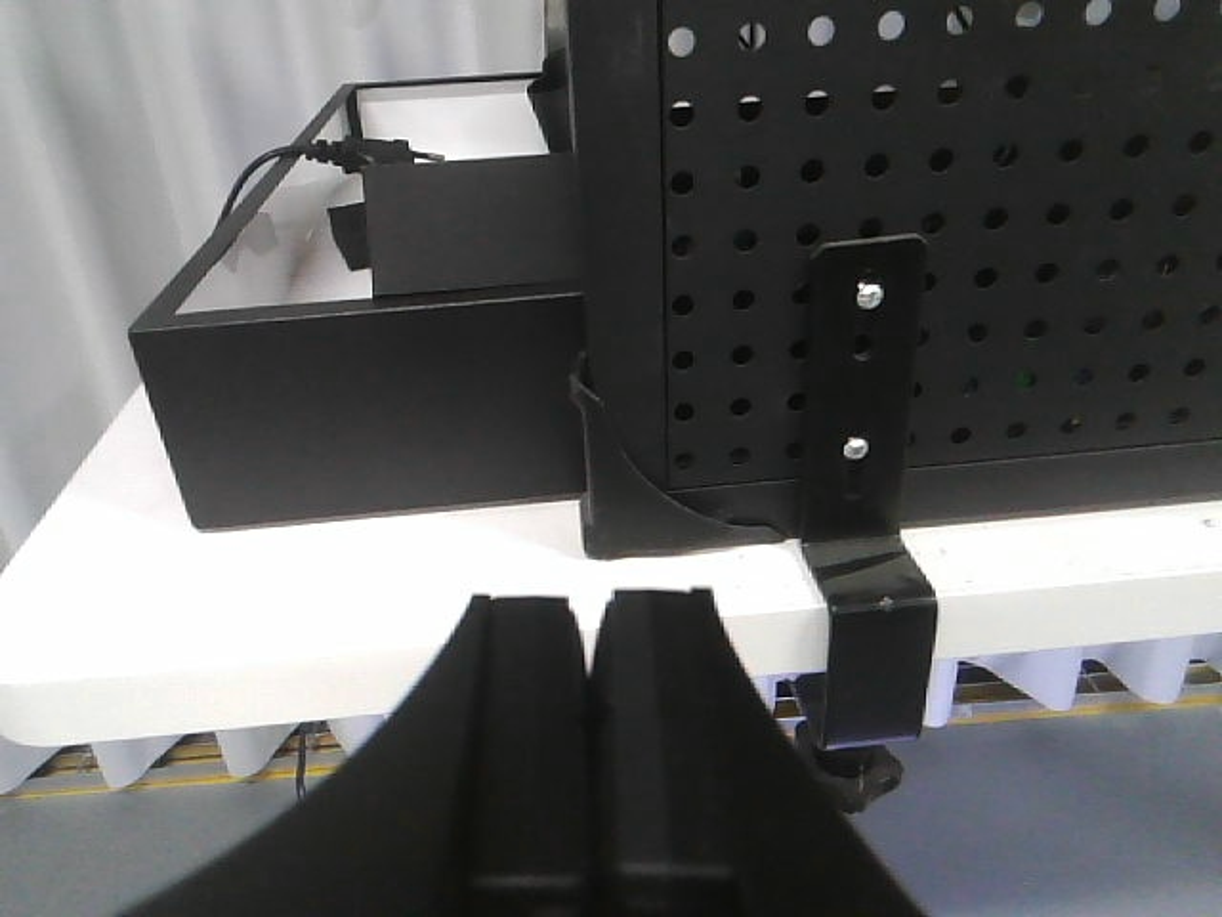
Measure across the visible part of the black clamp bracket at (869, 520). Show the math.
True size ≈ 14.8 cm
Opposite edges: (865, 746), (875, 240)
Apparent size = √((875 − 865)² + (746 − 240)²) = 506 px
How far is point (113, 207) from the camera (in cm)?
96.1
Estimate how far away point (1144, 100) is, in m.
0.23
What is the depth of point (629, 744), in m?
0.08
